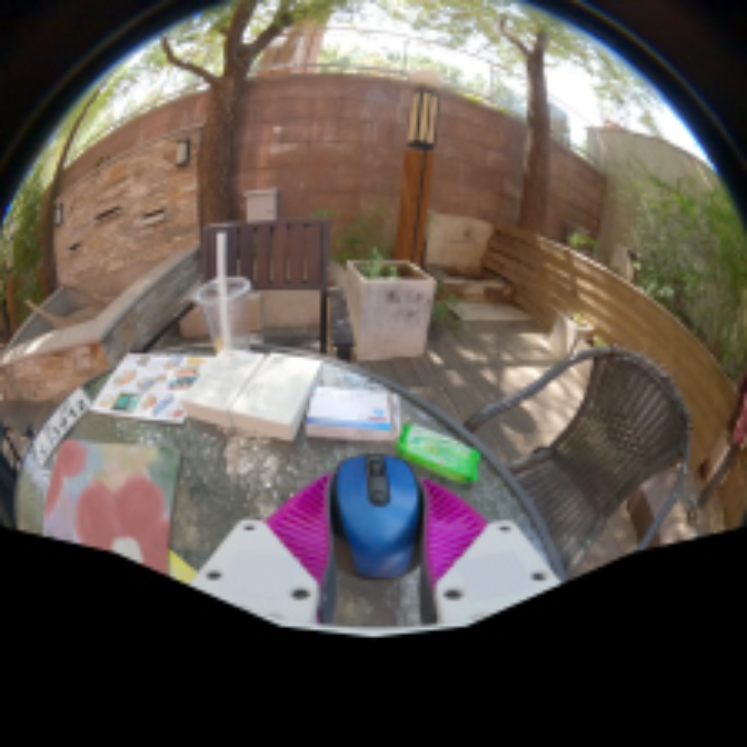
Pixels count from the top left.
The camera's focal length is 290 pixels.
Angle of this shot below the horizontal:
37 deg
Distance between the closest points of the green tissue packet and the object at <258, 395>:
107 millimeters
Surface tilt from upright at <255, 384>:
89 deg
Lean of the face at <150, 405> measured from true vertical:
89 deg
